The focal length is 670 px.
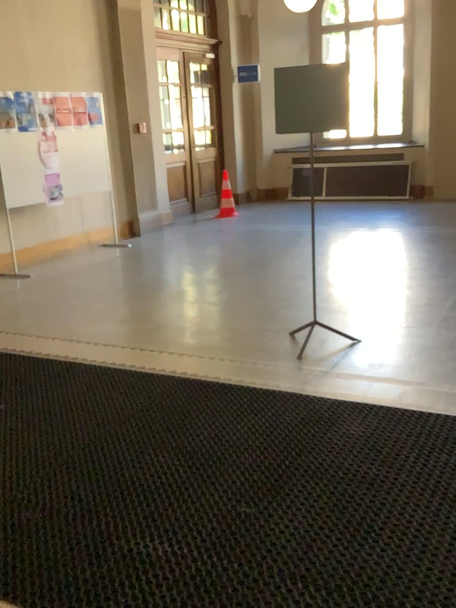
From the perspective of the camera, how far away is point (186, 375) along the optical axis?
4.19 m

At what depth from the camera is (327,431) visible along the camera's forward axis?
3.33 meters

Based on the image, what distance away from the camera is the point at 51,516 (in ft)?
8.88

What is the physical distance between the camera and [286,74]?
4240 millimetres

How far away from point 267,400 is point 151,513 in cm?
121

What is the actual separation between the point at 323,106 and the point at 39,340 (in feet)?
8.58

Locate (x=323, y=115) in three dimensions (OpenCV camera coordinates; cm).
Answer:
(60, -118, 421)

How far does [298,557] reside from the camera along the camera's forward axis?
94.0 inches

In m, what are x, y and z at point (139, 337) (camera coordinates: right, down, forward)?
(-0.65, 0.25, 4.91)

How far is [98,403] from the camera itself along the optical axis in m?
3.82

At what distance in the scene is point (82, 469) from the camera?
10.1ft

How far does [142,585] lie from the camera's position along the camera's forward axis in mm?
2278

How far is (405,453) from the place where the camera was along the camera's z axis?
3061 mm

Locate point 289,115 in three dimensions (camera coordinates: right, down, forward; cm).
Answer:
(39, -121, 431)

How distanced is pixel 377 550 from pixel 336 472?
0.56 meters
